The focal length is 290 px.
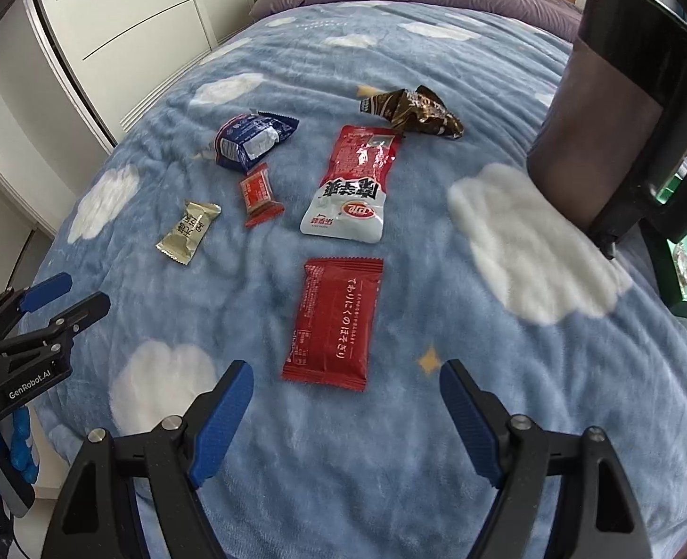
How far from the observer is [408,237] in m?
0.209

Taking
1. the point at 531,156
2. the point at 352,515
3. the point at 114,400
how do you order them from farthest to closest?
the point at 531,156 → the point at 114,400 → the point at 352,515

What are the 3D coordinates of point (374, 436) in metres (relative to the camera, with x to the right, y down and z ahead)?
(0.019, 0.095, 0.157)

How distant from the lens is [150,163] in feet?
1.079

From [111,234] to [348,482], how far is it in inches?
14.81

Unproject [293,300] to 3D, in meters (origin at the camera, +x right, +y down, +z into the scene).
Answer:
(-0.035, 0.015, 0.204)

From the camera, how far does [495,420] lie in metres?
0.071

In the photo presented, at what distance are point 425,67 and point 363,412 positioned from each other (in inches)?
17.50

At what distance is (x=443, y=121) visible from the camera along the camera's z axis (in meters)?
0.241

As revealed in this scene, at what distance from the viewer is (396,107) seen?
0.244m

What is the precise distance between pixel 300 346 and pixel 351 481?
94mm

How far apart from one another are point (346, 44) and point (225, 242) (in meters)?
0.455

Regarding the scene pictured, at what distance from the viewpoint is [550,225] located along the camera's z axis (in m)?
0.197

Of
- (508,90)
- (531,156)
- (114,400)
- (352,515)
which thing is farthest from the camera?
(508,90)

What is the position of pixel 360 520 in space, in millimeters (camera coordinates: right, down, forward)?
(10, 149, 134)

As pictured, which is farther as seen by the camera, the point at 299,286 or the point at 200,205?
the point at 200,205

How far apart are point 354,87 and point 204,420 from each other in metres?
0.375

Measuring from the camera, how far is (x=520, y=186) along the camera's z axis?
21.7cm

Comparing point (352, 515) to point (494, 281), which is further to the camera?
point (494, 281)

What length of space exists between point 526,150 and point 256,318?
1.032 ft

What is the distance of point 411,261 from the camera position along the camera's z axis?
20.1cm

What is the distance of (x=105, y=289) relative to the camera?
0.795 feet
